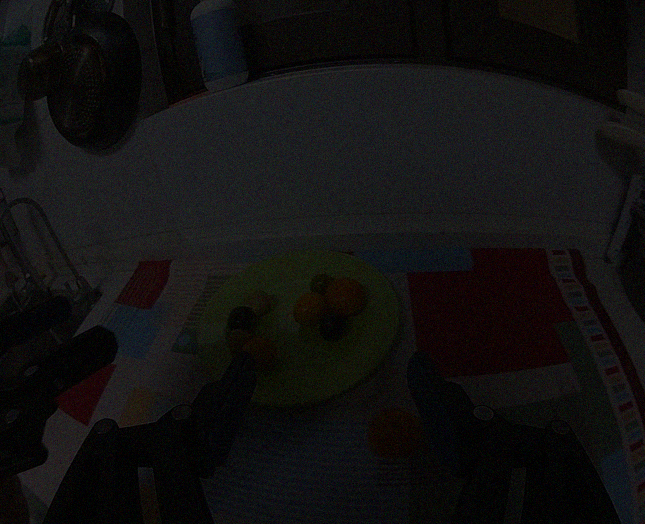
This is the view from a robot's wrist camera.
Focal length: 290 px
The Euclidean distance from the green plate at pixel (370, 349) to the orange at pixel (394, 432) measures 9.1 centimetres.
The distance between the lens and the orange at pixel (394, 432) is 17.1 centimetres.
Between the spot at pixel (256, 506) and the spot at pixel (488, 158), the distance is 42.8 centimetres.
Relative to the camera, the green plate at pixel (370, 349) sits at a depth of 25.3 centimetres.
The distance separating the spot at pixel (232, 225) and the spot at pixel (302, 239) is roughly 10.7 centimetres.
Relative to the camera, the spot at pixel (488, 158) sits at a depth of 29.4 centimetres.
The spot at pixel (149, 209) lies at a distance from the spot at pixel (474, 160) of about 47.3 centimetres.
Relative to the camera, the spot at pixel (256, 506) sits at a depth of 15.7 centimetres.
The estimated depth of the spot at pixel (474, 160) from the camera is 29.9 centimetres.
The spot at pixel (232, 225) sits 40.3 centimetres from the camera.
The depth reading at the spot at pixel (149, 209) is 39.8 centimetres.
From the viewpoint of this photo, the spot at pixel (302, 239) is 38.3 centimetres away.
